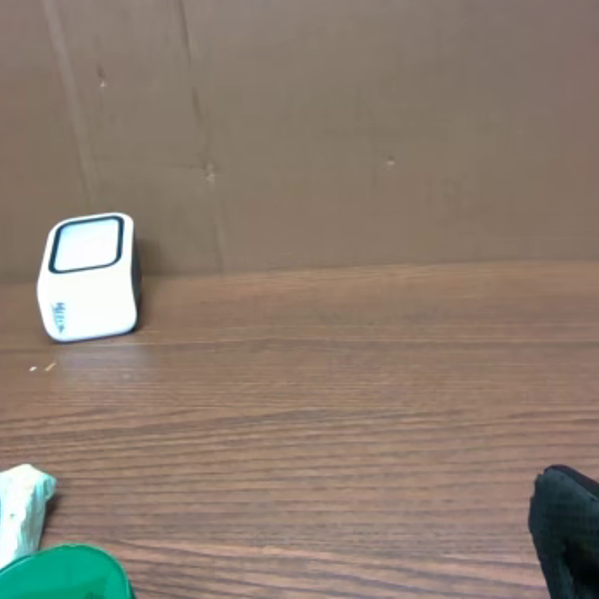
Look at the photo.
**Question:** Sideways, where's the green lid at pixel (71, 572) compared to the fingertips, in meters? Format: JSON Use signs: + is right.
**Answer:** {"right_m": -0.071}

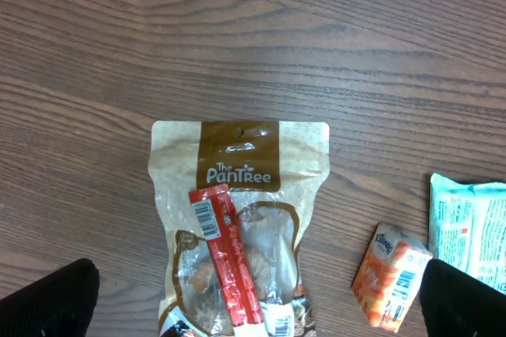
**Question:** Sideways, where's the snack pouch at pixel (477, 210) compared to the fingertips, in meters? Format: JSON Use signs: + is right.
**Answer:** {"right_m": 0.190}

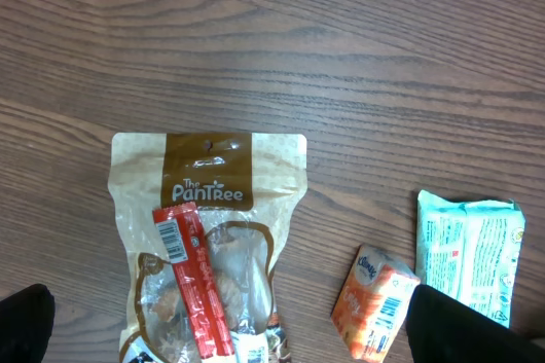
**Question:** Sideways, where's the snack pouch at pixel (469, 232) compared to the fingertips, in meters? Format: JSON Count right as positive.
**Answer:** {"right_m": 0.191}

